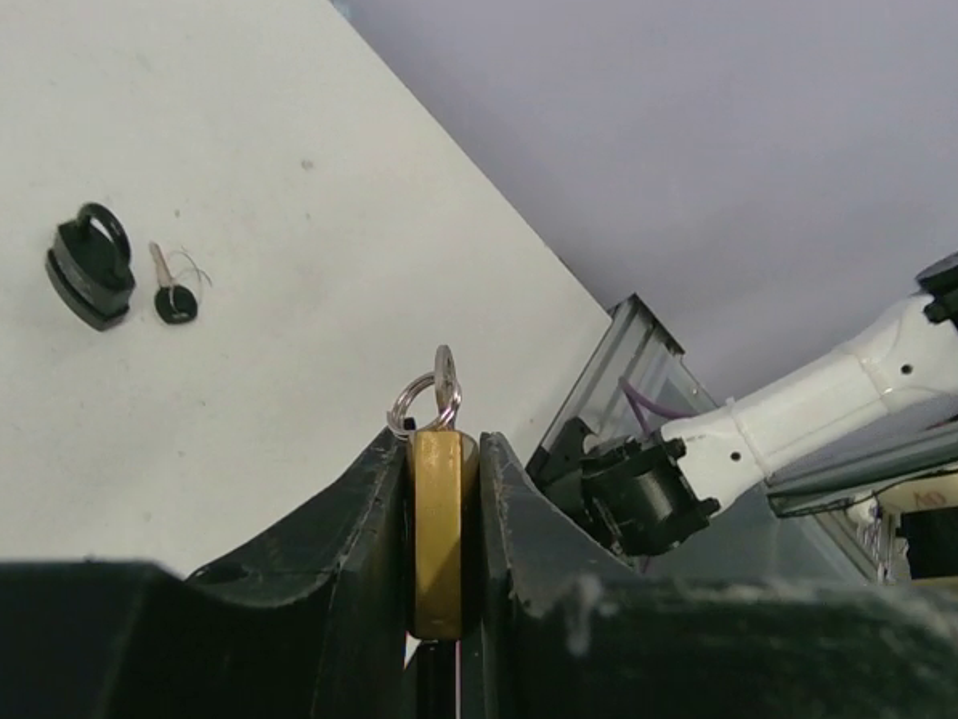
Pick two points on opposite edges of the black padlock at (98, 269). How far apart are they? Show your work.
Actual size ≈ 5.7 cm
Endpoints: (60, 225), (127, 303)
Size in the image = √((127 − 60)² + (303 − 225)²) = 103 px
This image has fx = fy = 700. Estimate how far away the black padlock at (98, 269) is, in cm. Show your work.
Distance = focal length × actual size / size in the image = 700 × 5.7 / 103 = 38.7 cm
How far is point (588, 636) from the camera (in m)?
0.032
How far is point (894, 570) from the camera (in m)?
0.941
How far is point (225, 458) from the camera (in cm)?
45.5
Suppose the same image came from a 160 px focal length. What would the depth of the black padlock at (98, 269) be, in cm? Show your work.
Distance = focal length × actual size / size in the image = 160 × 5.7 / 103 = 8.9 cm
